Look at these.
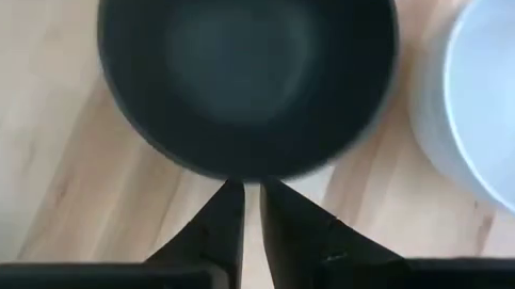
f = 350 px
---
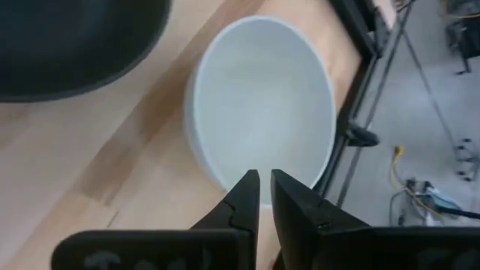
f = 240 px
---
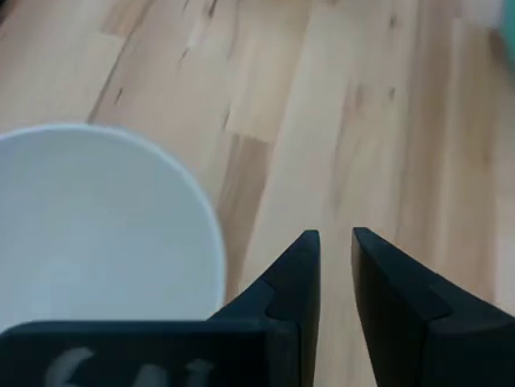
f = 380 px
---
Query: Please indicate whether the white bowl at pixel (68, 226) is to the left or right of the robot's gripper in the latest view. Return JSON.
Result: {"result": "left"}
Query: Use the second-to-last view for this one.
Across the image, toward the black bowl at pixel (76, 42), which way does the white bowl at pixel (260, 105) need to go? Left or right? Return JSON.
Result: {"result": "left"}
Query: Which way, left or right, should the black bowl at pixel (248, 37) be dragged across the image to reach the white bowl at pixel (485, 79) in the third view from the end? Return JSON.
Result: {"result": "right"}
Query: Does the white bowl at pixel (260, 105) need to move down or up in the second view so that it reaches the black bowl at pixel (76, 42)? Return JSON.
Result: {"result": "up"}
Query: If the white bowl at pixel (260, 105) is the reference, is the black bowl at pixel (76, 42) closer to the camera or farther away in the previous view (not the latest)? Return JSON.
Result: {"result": "closer"}
